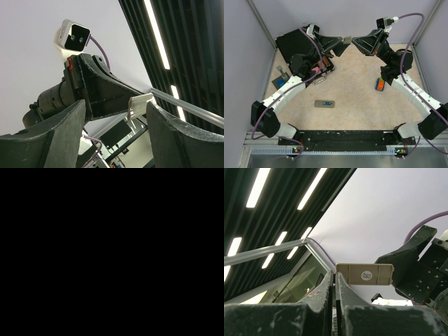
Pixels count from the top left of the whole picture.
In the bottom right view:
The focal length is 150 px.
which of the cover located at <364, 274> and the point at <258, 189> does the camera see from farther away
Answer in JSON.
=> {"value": "point at <258, 189>"}
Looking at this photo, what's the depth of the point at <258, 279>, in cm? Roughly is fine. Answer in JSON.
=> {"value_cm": 379}
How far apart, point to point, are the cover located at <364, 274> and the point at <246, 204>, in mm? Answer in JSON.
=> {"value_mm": 2048}
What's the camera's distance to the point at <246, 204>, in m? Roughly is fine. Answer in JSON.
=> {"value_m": 1.79}
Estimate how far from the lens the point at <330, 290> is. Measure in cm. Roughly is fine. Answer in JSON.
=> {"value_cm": 10}
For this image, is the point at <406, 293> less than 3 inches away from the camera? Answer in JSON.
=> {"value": false}
